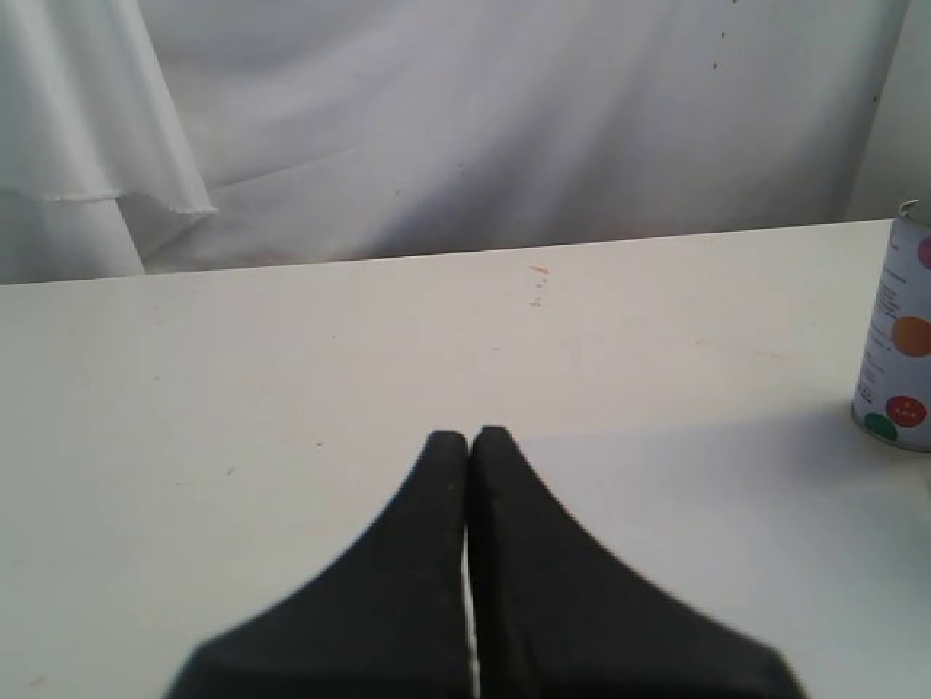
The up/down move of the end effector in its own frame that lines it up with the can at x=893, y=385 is 0.107 metres down.
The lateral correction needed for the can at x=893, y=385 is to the right.
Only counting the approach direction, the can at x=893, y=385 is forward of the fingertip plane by 0.268 metres.
